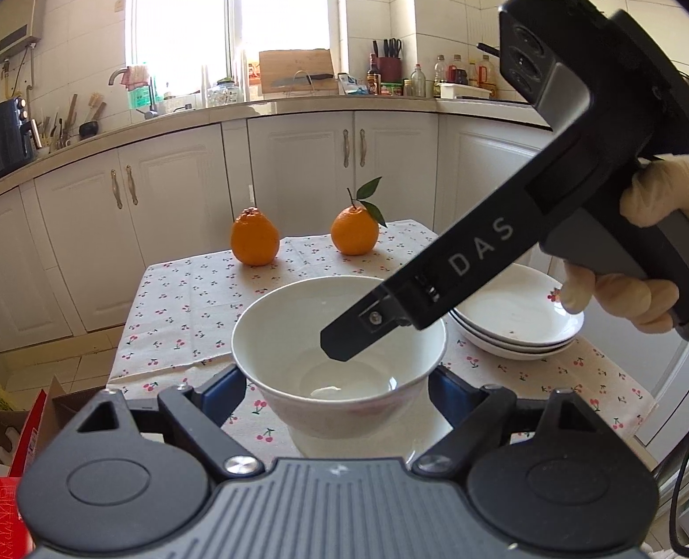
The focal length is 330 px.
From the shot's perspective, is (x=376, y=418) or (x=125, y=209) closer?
(x=376, y=418)

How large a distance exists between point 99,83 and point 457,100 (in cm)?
157.3

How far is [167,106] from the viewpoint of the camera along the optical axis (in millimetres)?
1222

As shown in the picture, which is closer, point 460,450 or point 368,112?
point 460,450

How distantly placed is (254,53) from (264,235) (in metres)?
1.326

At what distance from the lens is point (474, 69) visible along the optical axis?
1.329 meters

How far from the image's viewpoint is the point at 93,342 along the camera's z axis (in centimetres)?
109.8

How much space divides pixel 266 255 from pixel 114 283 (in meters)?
0.927

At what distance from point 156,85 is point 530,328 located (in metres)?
1.739

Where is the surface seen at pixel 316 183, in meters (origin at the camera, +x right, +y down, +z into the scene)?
(-0.102, -0.357, 1.180)

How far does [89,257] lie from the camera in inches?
37.89

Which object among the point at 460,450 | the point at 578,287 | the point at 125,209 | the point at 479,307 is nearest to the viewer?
the point at 460,450

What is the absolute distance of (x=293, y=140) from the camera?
42.25 inches

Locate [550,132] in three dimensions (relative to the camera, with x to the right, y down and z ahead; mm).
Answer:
(580, -420, 729)

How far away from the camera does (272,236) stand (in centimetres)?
51.7

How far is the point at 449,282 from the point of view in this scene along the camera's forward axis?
0.086 meters

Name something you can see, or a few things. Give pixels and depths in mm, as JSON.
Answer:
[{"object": "white bowl", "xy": [298, 351], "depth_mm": 190}]

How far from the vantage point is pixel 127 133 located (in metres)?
0.813
